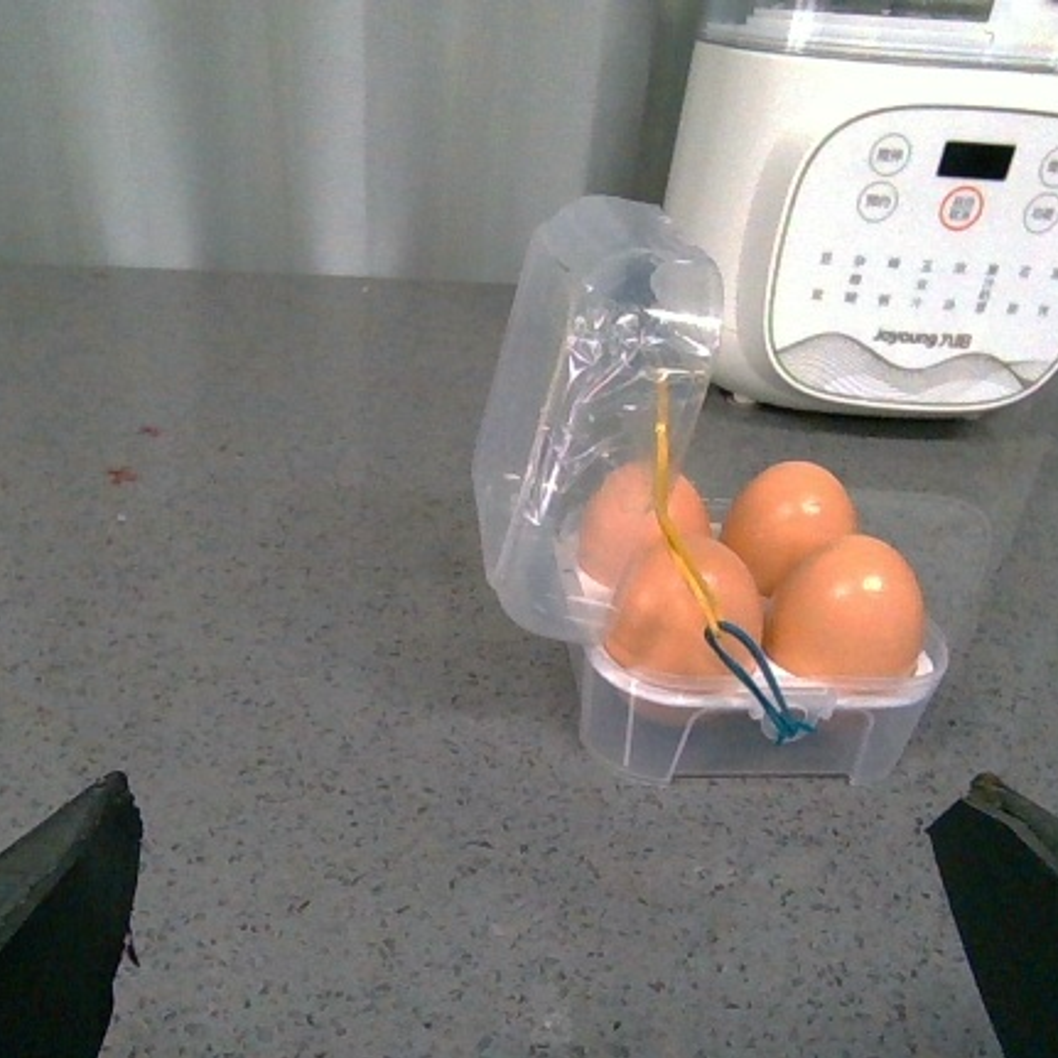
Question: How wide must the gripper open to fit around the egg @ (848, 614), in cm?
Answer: about 3.8 cm

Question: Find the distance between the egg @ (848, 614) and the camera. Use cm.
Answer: about 24.7 cm

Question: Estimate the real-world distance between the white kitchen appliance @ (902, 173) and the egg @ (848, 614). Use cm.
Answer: about 27.0 cm

